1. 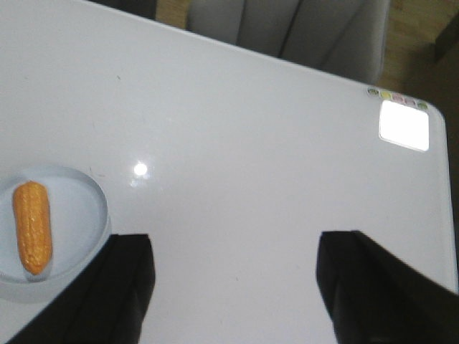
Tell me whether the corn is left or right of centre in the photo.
left
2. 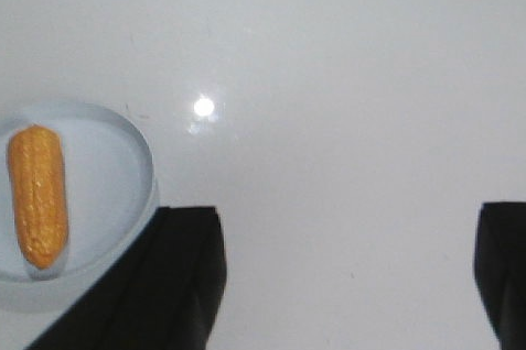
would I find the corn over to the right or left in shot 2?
left
